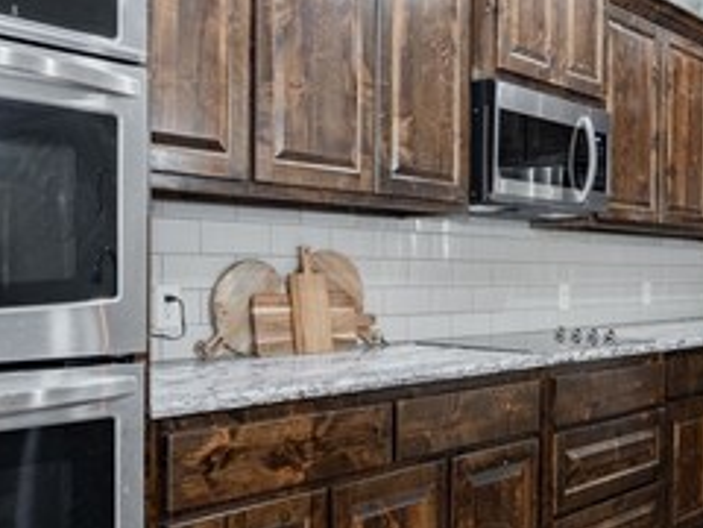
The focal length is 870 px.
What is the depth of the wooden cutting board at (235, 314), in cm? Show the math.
Endpoints: (261, 259), (212, 358)
Actual size ≈ 33.2 cm
Size in pixels = √((261 - 212)² + (358 - 259)²) = 110 px
Depth = focal length × actual size / size in pixels = 870 × 33.2 / 110 = 262.6 cm
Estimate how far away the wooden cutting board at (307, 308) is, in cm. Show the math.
Endpoints: (304, 247), (315, 354)
Actual size ≈ 34.1 cm
Size in pixels = √((315 - 304)² + (354 - 247)²) = 108 px
Depth = focal length × actual size / size in pixels = 870 × 34.1 / 108 = 274.7 cm
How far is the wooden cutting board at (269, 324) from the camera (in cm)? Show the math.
Endpoints: (269, 291), (273, 356)
Actual size ≈ 20.0 cm
Size in pixels = √((273 - 269)² + (356 - 291)²) = 65 px
Depth = focal length × actual size / size in pixels = 870 × 20.0 / 65 = 267.7 cm
